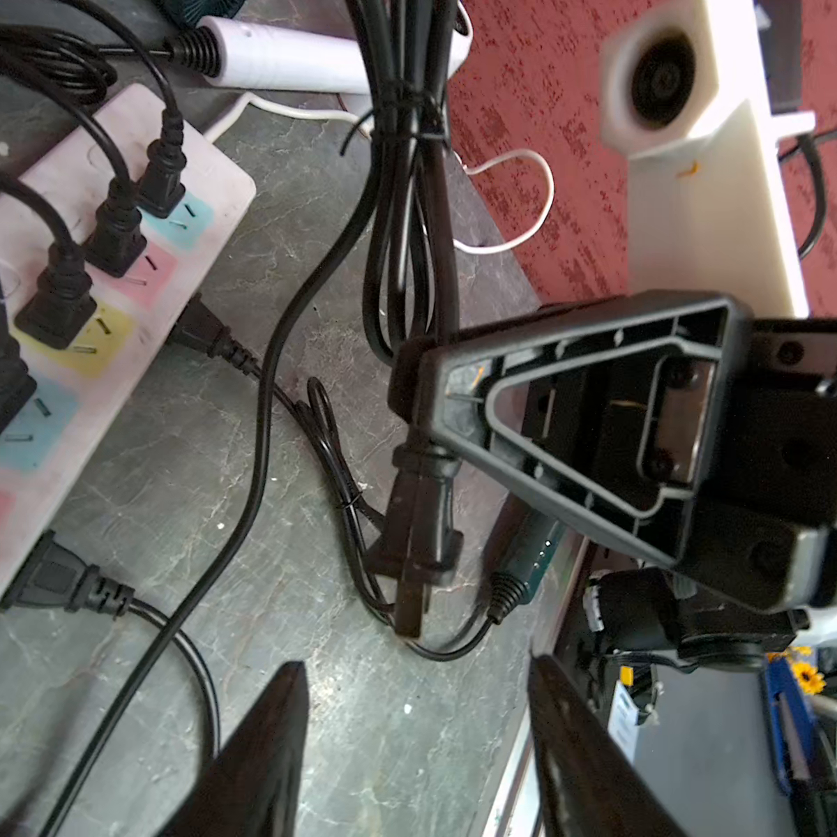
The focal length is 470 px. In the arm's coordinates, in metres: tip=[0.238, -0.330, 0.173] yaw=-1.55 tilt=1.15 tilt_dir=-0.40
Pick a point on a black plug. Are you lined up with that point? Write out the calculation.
Black plug: at (417, 536)
Going straight down, the gripper lands at: (167, 693)
Gap right in the picture ≈ -0.008 m, ignoring height (the point only appears right of the landing spot because of the viewpoint)
Gap up in the picture ≈ 0.024 m
Picture right, in the arm's axes = (cos(yaw), sin(yaw)) = (cos(-1.55), sin(-1.55)) = (0.021, -1.000)
Picture up, in the arm's axes = (-sin(yaw), cos(yaw)) = (1.000, 0.021)
Move = gap right × picture right + gap up × picture up = -0.008 × (0.021, -1.000) + 0.024 × (1.000, 0.021) = (0.024, 0.009) m
New position = tip + move = (0.238, -0.330) + (0.024, 0.009) = (0.262, -0.321) m
Distance to move = √(0.024² + 0.009²) = 0.026 m
Lined up (within 0.02 m)? 0.026 ≥ 0.02, so no
